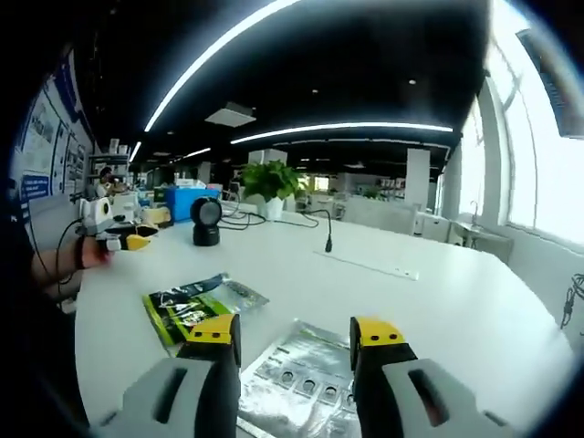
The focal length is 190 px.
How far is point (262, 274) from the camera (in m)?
0.38
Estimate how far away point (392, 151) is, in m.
4.99
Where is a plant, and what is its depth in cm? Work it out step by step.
Pixel: (270, 180)
Endpoints: (243, 184), (298, 178)
Size in the image = sqrt((298 - 243)^2 + (184 - 178)^2) = 55 px
Real size ≈ 27.3 cm
Distance from the camera = focal length * real size / size in the image = 190 * 27.3 / 55 = 94.3 cm
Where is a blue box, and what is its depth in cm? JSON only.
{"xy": [181, 198], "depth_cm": 68.6}
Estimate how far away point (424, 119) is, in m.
2.88
